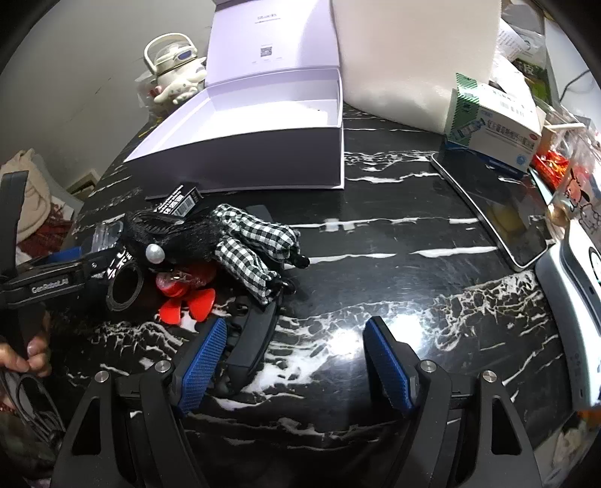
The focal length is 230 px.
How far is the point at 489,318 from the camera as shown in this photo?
0.110 m

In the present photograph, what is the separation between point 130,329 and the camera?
0.466 feet

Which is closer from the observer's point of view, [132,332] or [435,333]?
[435,333]

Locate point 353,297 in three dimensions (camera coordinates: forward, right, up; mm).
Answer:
(136, 35, -25)

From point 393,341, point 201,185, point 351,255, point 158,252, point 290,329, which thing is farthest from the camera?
point 201,185

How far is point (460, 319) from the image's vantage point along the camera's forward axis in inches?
4.53

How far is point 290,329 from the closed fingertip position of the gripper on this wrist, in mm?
8

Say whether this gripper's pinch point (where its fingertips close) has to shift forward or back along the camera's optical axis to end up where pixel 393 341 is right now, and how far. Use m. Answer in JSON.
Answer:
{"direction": "back", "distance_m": 0.043}

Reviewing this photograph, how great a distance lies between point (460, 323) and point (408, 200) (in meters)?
0.106

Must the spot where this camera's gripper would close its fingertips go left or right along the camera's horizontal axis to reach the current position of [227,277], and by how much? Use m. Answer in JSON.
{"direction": "left", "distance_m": 0.048}

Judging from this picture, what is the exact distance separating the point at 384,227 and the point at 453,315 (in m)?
0.080

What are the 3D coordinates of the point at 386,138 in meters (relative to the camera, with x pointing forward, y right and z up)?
(0.226, 0.103, 0.135)

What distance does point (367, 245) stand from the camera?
154mm

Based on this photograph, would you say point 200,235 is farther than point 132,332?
No

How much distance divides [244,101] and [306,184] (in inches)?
9.91

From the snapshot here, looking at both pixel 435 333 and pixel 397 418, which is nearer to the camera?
pixel 397 418

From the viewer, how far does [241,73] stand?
275mm

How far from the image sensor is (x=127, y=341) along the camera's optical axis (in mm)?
137

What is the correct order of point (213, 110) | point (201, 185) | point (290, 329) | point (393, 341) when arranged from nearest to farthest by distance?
point (393, 341) → point (290, 329) → point (201, 185) → point (213, 110)

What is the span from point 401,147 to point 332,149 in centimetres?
11.4

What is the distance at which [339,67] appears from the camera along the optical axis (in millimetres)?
250

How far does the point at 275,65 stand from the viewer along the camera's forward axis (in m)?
0.264

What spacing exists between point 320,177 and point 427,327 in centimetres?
13.6

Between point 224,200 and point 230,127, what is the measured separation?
0.159 m

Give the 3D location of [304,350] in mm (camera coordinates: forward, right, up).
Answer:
(123, 4, -53)

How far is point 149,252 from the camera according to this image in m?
0.109

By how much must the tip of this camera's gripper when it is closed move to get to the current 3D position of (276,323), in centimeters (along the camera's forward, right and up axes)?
(0.1, -1.2, -0.2)
